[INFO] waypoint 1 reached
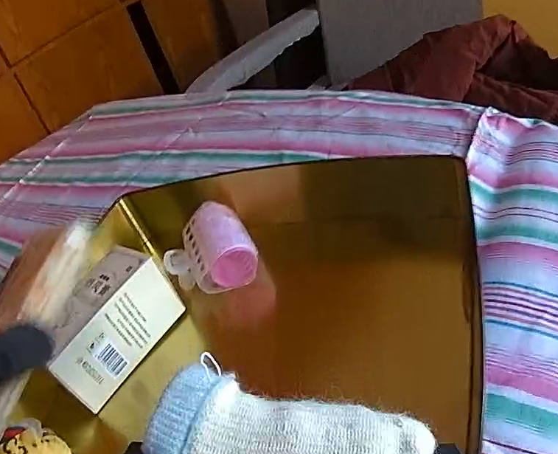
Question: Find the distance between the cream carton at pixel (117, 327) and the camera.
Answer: In camera coordinates, the cream carton at pixel (117, 327) has a depth of 0.27 meters.

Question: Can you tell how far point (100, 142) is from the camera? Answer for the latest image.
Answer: The distance between the lens and point (100, 142) is 0.67 meters.

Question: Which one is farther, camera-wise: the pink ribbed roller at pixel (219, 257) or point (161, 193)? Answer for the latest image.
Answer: Between the pink ribbed roller at pixel (219, 257) and point (161, 193), the one lying at greater depth is point (161, 193).

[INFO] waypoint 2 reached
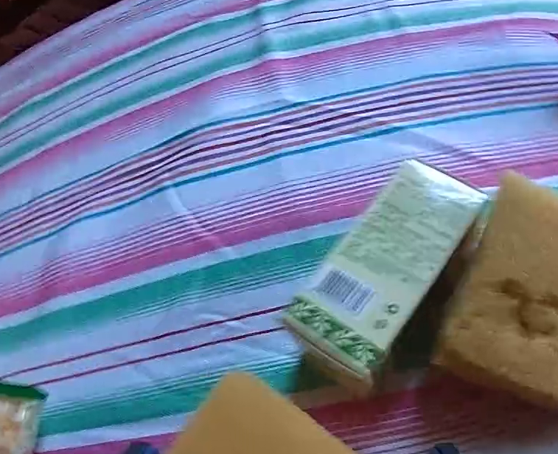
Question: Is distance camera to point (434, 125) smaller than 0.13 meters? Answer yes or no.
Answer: No

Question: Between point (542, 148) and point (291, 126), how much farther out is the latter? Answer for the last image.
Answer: The range offset of point (291, 126) beyond point (542, 148) is 0.04 meters.

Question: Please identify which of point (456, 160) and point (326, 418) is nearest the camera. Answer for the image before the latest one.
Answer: Of point (456, 160) and point (326, 418), the camera is closer to point (326, 418).

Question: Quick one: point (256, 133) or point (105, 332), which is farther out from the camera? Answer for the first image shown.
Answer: Of point (105, 332) and point (256, 133), the one farther from the camera is point (256, 133).

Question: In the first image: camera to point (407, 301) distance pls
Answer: The camera sees point (407, 301) at a depth of 0.26 meters.

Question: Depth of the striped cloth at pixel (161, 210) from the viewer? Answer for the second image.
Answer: From where the picture was taken, the striped cloth at pixel (161, 210) is about 0.20 meters away.

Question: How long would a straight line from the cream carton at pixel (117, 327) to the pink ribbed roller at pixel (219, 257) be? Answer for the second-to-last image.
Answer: The real-world distance between the cream carton at pixel (117, 327) and the pink ribbed roller at pixel (219, 257) is approximately 0.08 meters.

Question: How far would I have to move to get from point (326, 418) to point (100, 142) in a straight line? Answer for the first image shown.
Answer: The distance separating point (326, 418) and point (100, 142) is roughly 0.67 meters.

